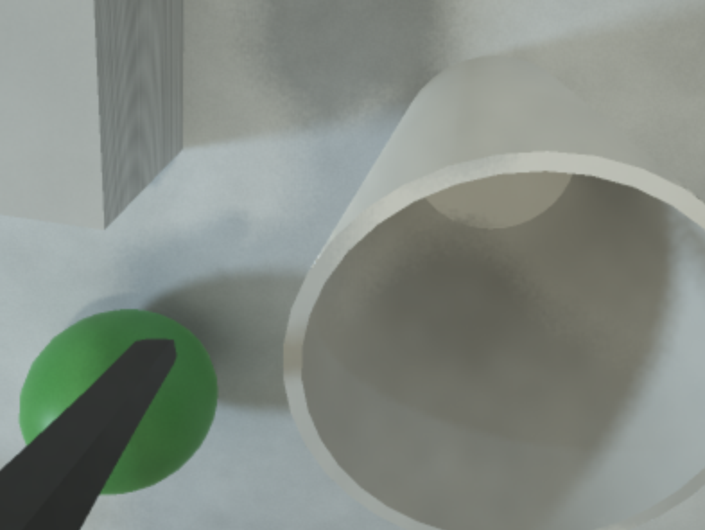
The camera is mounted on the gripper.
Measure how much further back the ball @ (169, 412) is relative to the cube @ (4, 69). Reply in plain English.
Seen from the camera, the ball @ (169, 412) lies further off than the cube @ (4, 69) by about 6 centimetres.

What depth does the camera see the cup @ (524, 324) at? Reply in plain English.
The cup @ (524, 324) lies at roughly 18 centimetres from the camera.

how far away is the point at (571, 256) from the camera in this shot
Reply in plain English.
From the lens, the point at (571, 256) is about 19 centimetres away.

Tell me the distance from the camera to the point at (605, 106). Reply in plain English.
The camera sees the point at (605, 106) at a depth of 20 centimetres.

